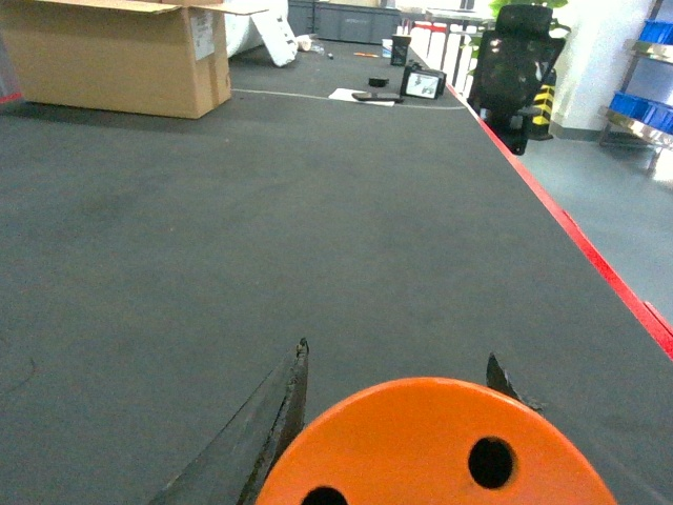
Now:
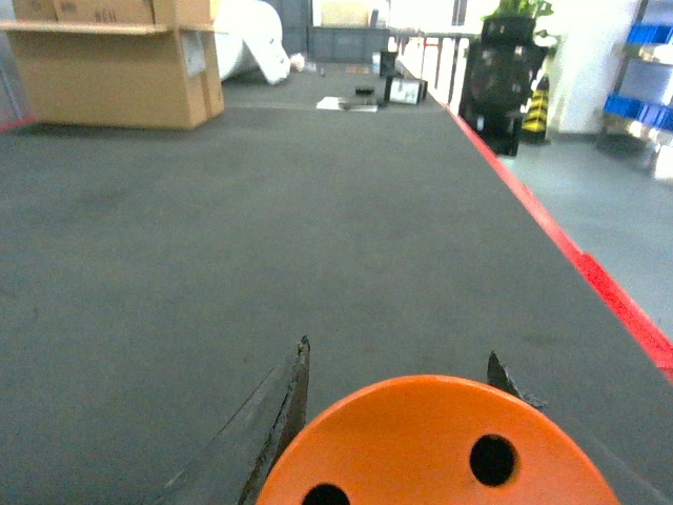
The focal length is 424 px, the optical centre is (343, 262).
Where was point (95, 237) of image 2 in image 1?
[98, 253]
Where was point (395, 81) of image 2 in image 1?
[413, 73]
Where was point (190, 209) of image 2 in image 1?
[204, 221]
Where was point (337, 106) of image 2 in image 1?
[350, 98]
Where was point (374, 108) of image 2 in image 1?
[391, 102]
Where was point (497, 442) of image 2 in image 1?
on the gripper
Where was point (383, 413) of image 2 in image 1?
moved
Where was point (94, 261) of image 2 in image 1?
[99, 287]
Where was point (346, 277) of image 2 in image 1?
[386, 318]
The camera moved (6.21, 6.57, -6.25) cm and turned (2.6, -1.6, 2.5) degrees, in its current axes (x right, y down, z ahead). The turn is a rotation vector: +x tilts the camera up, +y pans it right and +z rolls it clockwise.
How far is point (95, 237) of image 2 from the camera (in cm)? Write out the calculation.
In image 1: (98, 253)
Lens distortion: small
Without the rotation = (98, 253) rotated by (-2.6, 1.6, -2.5) degrees = (114, 283)
Disparity in y = 283 - 237 = 46 px
Pixels from centre = 283 - 262 = 21 px
Depth = (focal length * move down - pixels from centre * move ahead) / disparity = (424 * 6.57 - 21 * (-6.25)) / 46 = (2785.68 - (-131.25)) / 46 = 2916.93 / 46 = 63.4 cm
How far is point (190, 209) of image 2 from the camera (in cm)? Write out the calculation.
In image 1: (204, 221)
Lens distortion: small
Without the rotation = (204, 221) rotated by (-2.6, 1.6, -2.5) degrees = (216, 246)
Disparity in y = 246 - 209 = 37 px
Pixels from centre = 246 - 262 = -16 px
Depth = (focal length * move down - pixels from centre * move ahead) / disparity = (424 * 6.57 - (-16) * (-6.25)) / 37 = (2785.68 - 100) / 37 = 2685.68 / 37 = 72.6 cm
